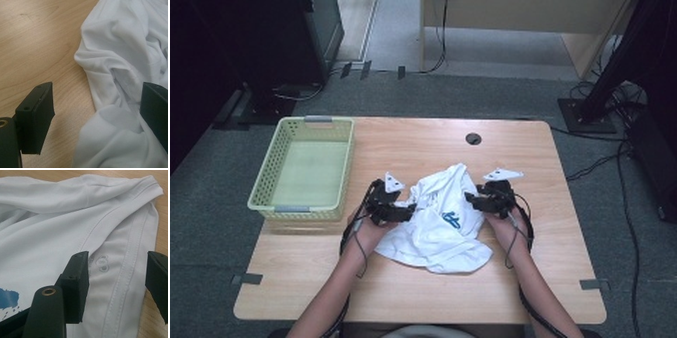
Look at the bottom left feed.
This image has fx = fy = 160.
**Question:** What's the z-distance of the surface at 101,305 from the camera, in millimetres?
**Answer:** It's about 93mm away.

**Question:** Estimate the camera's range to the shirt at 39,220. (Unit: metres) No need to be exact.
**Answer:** 0.15m or so.

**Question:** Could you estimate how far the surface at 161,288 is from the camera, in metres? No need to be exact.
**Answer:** Roughly 0.07m from the viewpoint.

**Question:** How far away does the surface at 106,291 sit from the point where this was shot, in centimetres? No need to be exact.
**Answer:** I'd say 10cm.

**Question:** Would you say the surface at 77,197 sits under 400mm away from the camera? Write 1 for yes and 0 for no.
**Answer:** 1

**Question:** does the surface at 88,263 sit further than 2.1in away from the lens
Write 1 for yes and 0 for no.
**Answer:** 1

